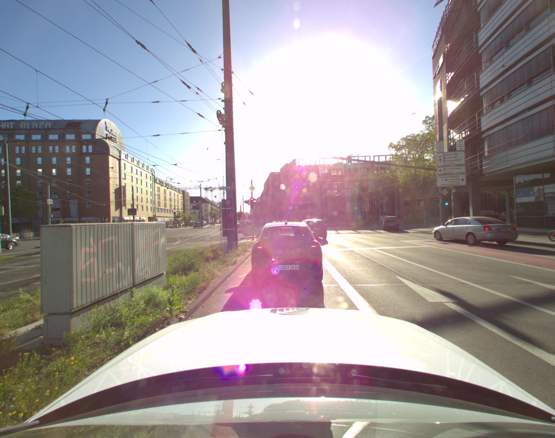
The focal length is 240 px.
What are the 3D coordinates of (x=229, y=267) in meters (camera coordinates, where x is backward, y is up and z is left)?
(-7.22, -1.43, 1.42)

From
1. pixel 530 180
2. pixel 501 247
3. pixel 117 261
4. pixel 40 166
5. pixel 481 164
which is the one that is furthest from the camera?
pixel 40 166

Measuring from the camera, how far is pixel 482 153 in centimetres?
2157

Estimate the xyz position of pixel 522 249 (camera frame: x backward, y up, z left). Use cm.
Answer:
(-1011, -130, -1073)

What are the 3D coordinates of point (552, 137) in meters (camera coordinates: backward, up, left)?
(-12.65, 4.43, -15.21)

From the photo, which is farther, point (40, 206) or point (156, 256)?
point (40, 206)

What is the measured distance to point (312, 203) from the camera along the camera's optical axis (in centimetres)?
7646

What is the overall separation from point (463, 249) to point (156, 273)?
1223 cm

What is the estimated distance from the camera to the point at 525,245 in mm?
11294

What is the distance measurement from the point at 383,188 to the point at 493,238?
4526 cm

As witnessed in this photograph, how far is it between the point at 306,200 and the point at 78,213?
59.2 meters

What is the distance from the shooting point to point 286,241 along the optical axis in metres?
5.52

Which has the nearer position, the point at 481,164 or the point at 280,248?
the point at 280,248

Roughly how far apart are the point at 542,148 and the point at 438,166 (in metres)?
6.69

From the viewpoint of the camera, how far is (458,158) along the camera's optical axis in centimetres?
1931

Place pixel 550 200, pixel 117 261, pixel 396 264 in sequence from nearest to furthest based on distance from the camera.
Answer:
pixel 117 261, pixel 396 264, pixel 550 200

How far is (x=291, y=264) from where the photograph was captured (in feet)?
17.9

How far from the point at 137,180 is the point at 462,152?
83213 millimetres

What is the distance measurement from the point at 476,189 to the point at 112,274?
27765mm

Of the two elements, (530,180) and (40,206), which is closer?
(530,180)

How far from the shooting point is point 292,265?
5.51m

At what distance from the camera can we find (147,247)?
4695 mm

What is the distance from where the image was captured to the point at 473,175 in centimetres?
2156
